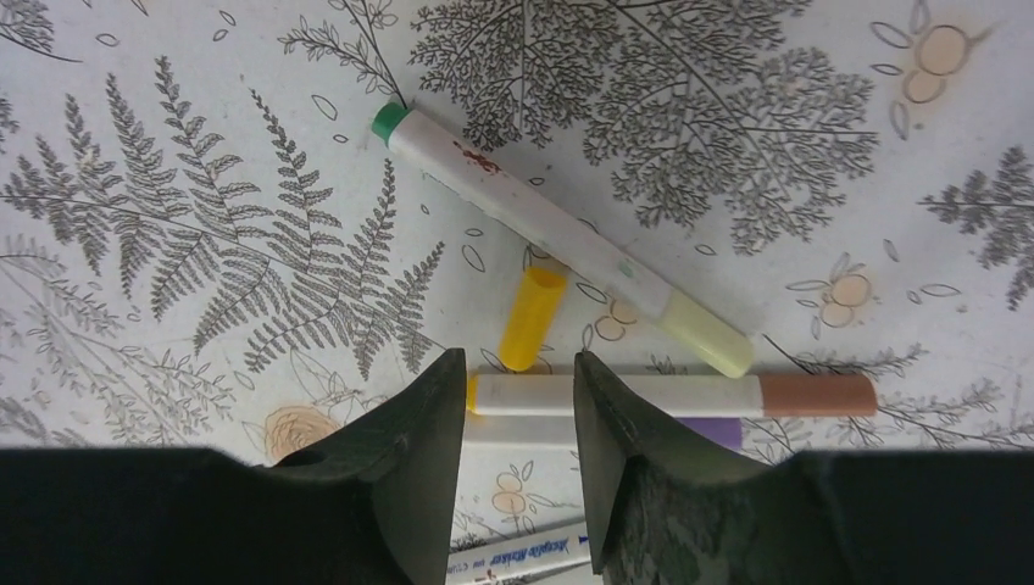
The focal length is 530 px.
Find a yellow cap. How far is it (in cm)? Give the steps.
Location: (532, 318)
Edges: (511, 369), (549, 270)
Span in the image = √((549 - 511)² + (369 - 270)²) = 106 px
True span ≈ 3.3 cm
Distance from the camera = focal length × true span / span in the image = 530 × 3.3 / 106 = 16.5 cm
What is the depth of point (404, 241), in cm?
16.2
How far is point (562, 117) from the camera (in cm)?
13.9
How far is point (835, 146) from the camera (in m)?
0.13
